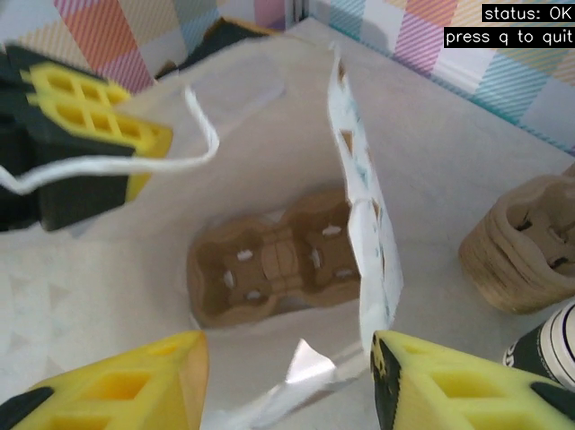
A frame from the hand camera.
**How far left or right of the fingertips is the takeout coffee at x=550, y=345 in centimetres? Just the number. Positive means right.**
+23

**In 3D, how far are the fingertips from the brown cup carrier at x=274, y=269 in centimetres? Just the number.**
32

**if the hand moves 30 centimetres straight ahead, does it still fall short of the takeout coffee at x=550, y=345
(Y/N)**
N.

